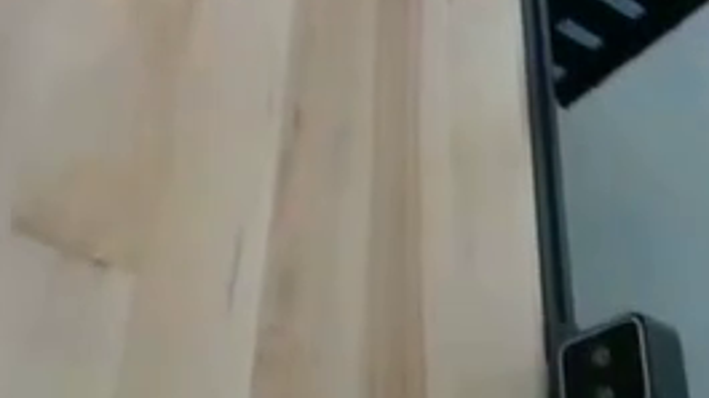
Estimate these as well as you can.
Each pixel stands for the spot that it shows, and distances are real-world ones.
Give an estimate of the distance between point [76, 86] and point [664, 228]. ~187.0 cm
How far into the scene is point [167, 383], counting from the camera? Estimated at 27.9 cm.
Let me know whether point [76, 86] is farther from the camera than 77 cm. no
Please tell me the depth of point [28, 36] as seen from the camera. The depth is 31.5 cm.
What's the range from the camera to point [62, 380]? 26.0 cm from the camera.
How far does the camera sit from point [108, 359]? I'd estimate 27.2 cm.
